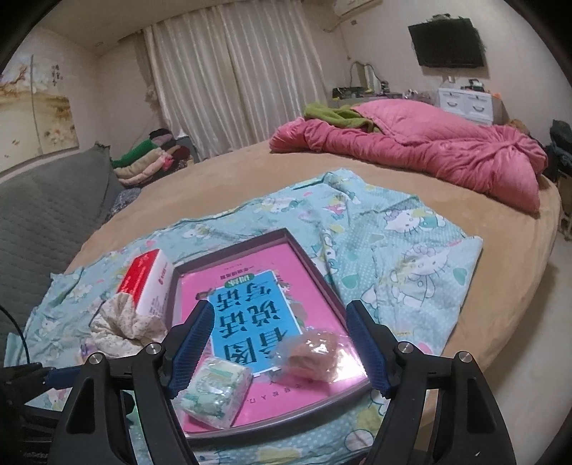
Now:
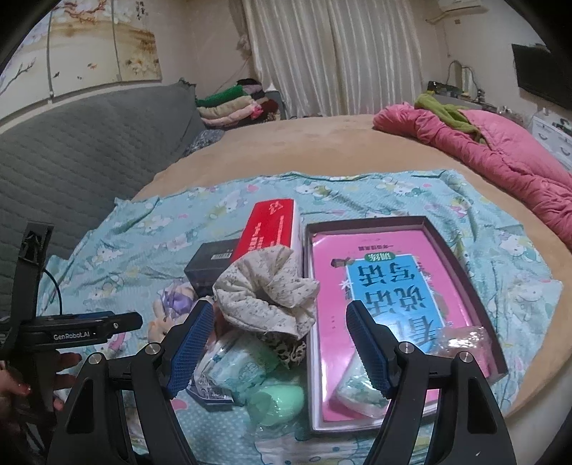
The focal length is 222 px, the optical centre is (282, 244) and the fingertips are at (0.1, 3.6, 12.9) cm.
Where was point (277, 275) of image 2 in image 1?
[121, 315]
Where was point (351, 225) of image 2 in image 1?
[216, 257]
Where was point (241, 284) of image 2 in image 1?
[102, 326]
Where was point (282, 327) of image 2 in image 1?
[130, 354]
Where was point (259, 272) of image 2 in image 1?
[109, 315]
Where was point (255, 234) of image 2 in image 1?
[124, 287]
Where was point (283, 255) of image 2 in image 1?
[123, 299]
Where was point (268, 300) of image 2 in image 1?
[122, 336]
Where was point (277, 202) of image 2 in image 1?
[146, 255]
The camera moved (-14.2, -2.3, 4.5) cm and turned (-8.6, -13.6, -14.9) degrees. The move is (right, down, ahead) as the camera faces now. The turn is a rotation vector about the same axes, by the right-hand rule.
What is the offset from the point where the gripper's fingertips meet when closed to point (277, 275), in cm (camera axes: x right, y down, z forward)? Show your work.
Same point in image 1: (121, 315)
Lens distortion: too large to triangulate
Depth ≈ 19.6 cm
Right of the camera = (x − centre x) × depth / focal length = (277 − 282) × 19.6 / 222 = -0.4 cm
Down from the camera = (y − centre y) × depth / focal length = (275 − 244) × 19.6 / 222 = 2.7 cm
Offset = (right, down, depth) − fingertips = (-0.4, 2.7, 19.6) − (0.1, 3.6, 12.9) = (-0.5, -0.9, 6.7) cm
Between the fingers? no
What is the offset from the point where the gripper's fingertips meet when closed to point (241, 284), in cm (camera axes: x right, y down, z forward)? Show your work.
Same point in image 1: (102, 326)
Lens distortion: too large to triangulate
Depth ≈ 19.7 cm
Right of the camera = (x − centre x) × depth / focal length = (241 − 282) × 19.7 / 222 = -3.6 cm
Down from the camera = (y − centre y) × depth / focal length = (284 − 244) × 19.7 / 222 = 3.5 cm
Offset = (right, down, depth) − fingertips = (-3.6, 3.5, 19.7) − (0.1, 3.6, 12.9) = (-3.7, -0.1, 6.8) cm
Between the fingers? no
